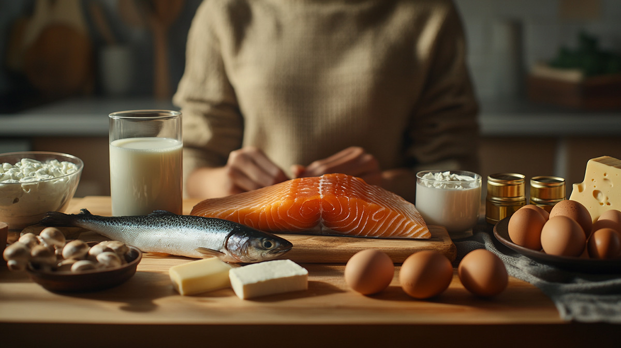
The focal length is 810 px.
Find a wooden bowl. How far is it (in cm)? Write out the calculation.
Pixel: (88, 276)
Edges: (32, 280), (135, 269)
Span in pixels = sqrt((135 - 32)^2 + (280 - 269)^2) = 104 px
Physical span: about 10.5 cm
Depth = focal length * physical span / span in pixels = 810 * 10.5 / 104 = 81.8 cm
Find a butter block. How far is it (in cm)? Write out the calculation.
Pixel: (268, 278)
Edges: (230, 282), (307, 275)
Span in pixels = sqrt((307 - 230)^2 + (282 - 275)^2) = 77 px
Physical span: about 8.0 cm
Depth = focal length * physical span / span in pixels = 810 * 8.0 / 77 = 84.2 cm
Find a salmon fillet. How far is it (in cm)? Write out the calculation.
Pixel: (320, 209)
Edges: (197, 203), (421, 216)
Span in pixels = sqrt((421 - 197)^2 + (216 - 203)^2) = 224 px
Physical span: about 27.2 cm
Depth = focal length * physical span / span in pixels = 810 * 27.2 / 224 = 98.4 cm
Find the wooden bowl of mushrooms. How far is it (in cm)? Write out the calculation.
Pixel: (72, 261)
Edges: (3, 254), (136, 267)
Span in pixels = sqrt((136 - 3)^2 + (267 - 254)^2) = 134 px
Physical span: about 13.6 cm
Depth = focal length * physical span / span in pixels = 810 * 13.6 / 134 = 82.2 cm
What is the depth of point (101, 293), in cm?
82.9
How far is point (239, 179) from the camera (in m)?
1.196
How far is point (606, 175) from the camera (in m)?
0.923
